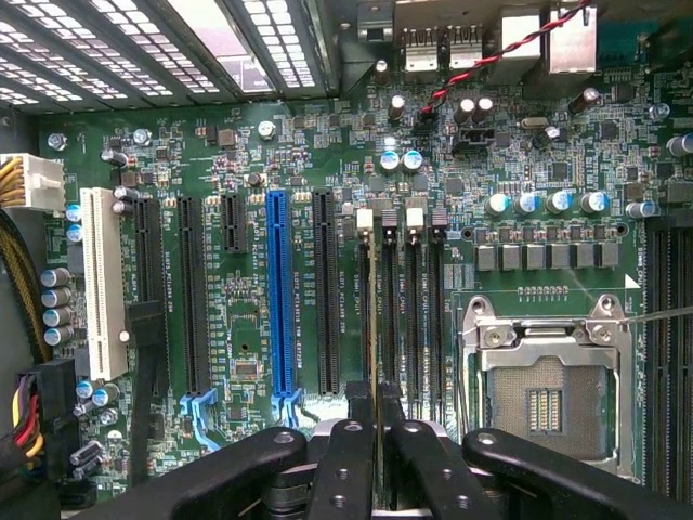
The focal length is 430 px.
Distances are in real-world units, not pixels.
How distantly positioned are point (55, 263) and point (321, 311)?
13.1cm

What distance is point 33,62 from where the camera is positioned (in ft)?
0.49

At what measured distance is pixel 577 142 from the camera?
187 mm

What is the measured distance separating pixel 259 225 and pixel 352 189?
0.05 m

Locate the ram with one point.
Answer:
(374, 325)

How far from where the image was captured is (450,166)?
0.626ft

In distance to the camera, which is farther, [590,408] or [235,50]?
[590,408]

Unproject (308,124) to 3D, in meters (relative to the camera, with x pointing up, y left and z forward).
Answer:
(0.064, 0.017, 0.194)

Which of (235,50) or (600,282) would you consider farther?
(600,282)

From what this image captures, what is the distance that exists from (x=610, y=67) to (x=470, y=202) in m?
0.08

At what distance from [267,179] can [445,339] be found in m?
0.11

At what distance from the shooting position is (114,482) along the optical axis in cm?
20.8

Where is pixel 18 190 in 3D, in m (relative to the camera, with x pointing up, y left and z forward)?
(0.032, 0.137, 0.177)

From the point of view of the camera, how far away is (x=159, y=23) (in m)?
0.12

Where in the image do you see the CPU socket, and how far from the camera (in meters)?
(547, 395), 0.190 meters

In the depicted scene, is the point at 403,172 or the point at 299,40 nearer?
the point at 299,40

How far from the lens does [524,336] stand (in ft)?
0.62

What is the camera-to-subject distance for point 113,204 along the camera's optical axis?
19.5cm

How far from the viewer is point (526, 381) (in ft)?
0.62
